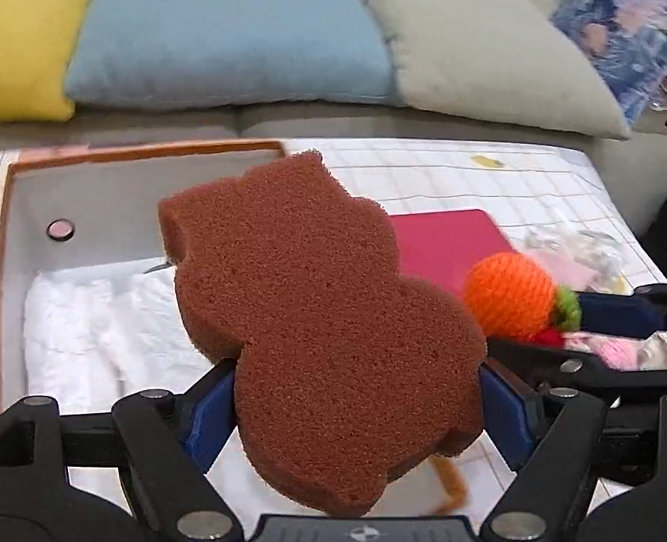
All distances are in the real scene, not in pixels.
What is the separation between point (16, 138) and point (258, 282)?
53.7cm

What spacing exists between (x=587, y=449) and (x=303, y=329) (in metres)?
0.084

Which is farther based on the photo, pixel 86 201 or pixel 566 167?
pixel 566 167

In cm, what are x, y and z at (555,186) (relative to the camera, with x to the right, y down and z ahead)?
(30.0, -11.3, 67.6)

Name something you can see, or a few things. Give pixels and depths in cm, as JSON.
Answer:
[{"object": "blue pillow", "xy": [233, 23], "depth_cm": 60.1}, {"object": "open box", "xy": [3, 265], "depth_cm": 28.5}, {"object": "grey pillow", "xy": [491, 44], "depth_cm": 71.4}, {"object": "brown sponge", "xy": [318, 329], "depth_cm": 14.4}]

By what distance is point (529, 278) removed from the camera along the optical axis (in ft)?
0.660

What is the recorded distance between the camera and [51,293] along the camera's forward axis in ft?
1.168

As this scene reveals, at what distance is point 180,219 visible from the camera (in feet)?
0.519

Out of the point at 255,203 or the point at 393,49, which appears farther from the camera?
the point at 393,49

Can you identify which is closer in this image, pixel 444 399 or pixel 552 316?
pixel 444 399

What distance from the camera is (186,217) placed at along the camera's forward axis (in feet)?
0.521

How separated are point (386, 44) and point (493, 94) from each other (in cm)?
16.4

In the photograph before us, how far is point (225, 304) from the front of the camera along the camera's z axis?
0.145 m

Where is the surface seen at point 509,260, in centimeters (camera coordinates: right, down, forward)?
(7.1, -0.4, 21.0)

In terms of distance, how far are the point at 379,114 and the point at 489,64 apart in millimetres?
173

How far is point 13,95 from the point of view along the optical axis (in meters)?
0.502

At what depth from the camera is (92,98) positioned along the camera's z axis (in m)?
0.544

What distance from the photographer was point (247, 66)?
594 mm
